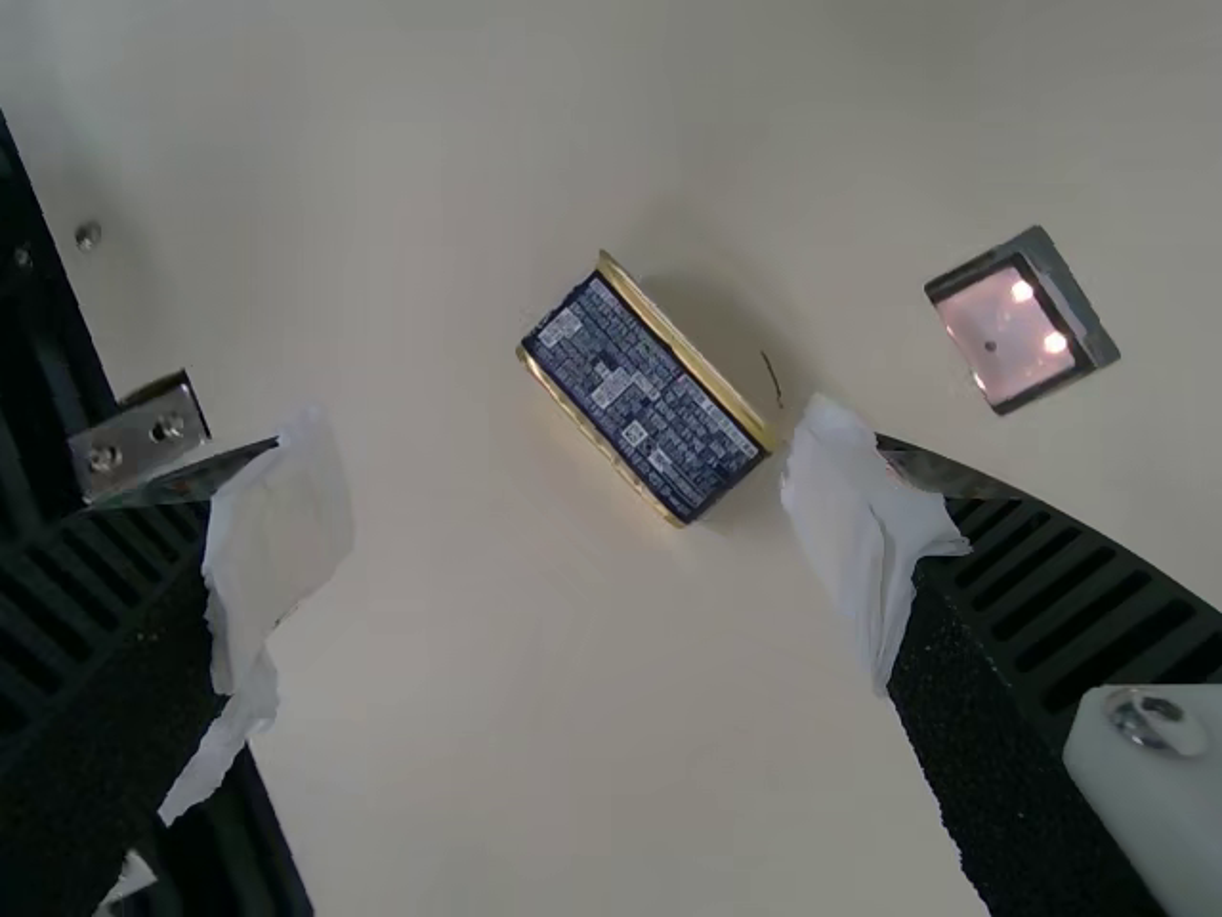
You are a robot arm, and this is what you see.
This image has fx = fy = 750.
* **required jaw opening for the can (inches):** 2
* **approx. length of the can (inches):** 4
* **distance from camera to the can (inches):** 11
